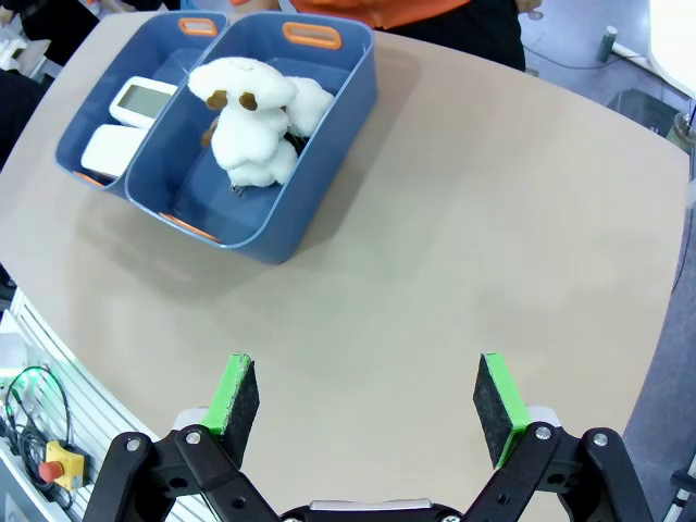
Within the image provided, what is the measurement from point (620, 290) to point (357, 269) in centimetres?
27.9

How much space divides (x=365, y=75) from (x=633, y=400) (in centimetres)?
43.3

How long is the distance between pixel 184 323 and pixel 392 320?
9.42 inches

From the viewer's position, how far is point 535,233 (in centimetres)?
37.2

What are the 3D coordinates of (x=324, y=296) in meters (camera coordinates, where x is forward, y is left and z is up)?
(0.403, 0.025, -0.028)

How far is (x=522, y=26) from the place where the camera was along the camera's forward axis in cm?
144.3

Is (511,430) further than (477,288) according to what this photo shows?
No

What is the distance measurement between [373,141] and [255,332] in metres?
0.249

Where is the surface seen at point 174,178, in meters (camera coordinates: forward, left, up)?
(0.452, 0.218, 0.112)

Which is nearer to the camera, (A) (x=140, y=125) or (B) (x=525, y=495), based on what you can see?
(B) (x=525, y=495)

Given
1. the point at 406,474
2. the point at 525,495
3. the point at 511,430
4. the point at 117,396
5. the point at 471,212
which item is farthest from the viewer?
the point at 117,396

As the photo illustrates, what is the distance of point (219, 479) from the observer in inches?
3.04

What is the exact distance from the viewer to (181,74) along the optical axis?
0.530m

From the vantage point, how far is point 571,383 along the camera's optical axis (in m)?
0.329

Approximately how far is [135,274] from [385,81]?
0.404m

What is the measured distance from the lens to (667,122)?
2.669 ft

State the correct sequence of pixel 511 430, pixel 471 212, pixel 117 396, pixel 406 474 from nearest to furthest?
1. pixel 511 430
2. pixel 406 474
3. pixel 471 212
4. pixel 117 396

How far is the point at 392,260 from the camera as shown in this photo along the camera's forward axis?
397mm

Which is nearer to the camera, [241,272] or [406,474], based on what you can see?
[406,474]

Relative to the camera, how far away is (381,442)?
0.356m

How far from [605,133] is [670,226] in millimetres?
134

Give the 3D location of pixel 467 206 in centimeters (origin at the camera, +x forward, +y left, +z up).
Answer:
(39.4, -12.3, 6.5)

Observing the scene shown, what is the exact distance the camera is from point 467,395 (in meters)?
0.350
